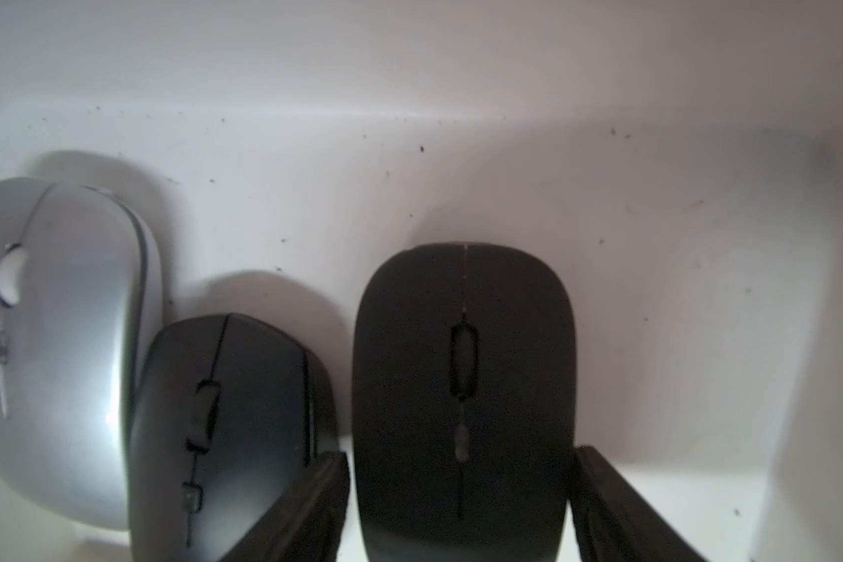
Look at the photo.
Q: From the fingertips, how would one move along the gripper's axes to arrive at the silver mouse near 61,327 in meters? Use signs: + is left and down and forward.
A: [0.105, -0.039, 0.011]
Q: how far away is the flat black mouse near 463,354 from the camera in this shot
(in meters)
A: 0.081
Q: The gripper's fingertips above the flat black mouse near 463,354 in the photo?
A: no
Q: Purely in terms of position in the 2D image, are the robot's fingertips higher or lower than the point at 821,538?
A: higher
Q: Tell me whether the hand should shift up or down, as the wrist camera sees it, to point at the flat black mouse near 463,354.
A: up
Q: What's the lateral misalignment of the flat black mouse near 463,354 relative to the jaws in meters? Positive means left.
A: -0.002
